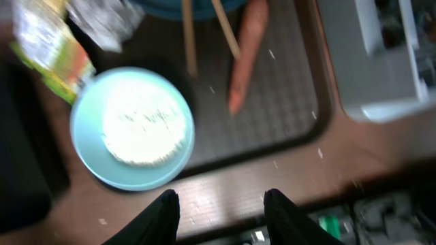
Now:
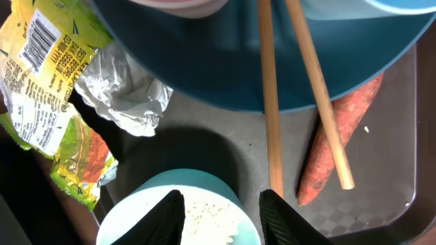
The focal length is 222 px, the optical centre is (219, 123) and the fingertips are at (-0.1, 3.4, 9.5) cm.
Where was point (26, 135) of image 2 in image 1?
[30, 52]
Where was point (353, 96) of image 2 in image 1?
[249, 17]
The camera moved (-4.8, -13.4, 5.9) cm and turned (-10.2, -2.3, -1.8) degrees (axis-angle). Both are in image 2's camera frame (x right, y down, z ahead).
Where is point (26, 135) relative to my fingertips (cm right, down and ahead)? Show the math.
In image 1: (30, 52)
Lens distortion: small
With the camera's turn undone = (30, 52) rotated by (10.2, 2.3, 1.8) degrees = (34, 2)
Shift in y = 2 − 135 = -133 px
Pixels from centre = 2 − 123 = -121 px
Depth = (focal length × move down − pixels from centre × move ahead) ÷ shift = (222 × (-13.4) − (-121) × 5.9) ÷ (-133) = (-2974.8 − (-713.9)) ÷ (-133) = -2260.9 ÷ (-133) = 17.0 cm
Right of the camera ≈ -15.0 cm
Down from the camera ≈ 1.0 cm
Offset = (right, down, depth) − fingertips = (-15.0, 1.0, 17.0) − (-0.1, 3.4, 9.5) = (-14.9, -2.4, 7.5) cm
Between the fingers? no
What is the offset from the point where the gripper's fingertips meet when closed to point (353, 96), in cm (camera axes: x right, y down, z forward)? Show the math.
In image 1: (249, 17)
Lens distortion: small
With the camera's turn undone = (249, 17) rotated by (10.2, 2.3, 1.8) degrees = (266, -36)
Shift in y = -36 − 96 = -132 px
Pixels from centre = -36 − 123 = -159 px
Depth = (focal length × move down − pixels from centre × move ahead) ÷ shift = (222 × (-13.4) − (-159) × 5.9) ÷ (-132) = (-2974.8 − (-938.1)) ÷ (-132) = -2036.7 ÷ (-132) = 15.4 cm
Right of the camera = (x − centre x) × depth ÷ focal length = (353 − 219) × 15.4 ÷ 222 = 9.3 cm
Down from the camera = (y − centre y) × depth ÷ focal length = (96 − 123) × 15.4 ÷ 222 = -1.9 cm
Offset = (right, down, depth) − fingertips = (9.3, -1.9, 15.4) − (-0.1, 3.4, 9.5) = (9.4, -5.3, 5.9) cm
Between the fingers? no
